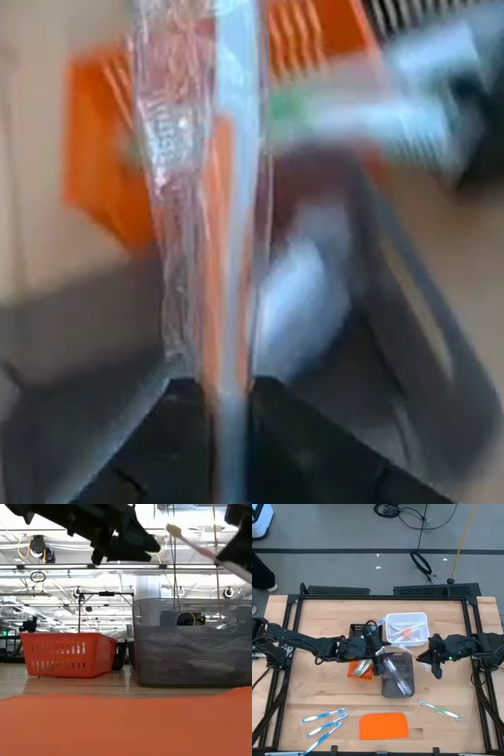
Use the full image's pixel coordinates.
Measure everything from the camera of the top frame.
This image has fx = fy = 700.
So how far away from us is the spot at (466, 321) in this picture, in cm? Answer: Somewhere near 30 centimeters.
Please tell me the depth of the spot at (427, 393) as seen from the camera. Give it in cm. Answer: About 26 centimeters from the camera.
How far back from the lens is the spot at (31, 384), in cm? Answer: 31 centimeters from the camera.
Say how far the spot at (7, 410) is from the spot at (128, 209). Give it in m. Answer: Just about 0.11 meters.
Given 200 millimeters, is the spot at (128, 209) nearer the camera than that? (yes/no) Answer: No.
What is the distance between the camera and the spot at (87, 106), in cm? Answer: Roughly 37 centimeters from the viewpoint.
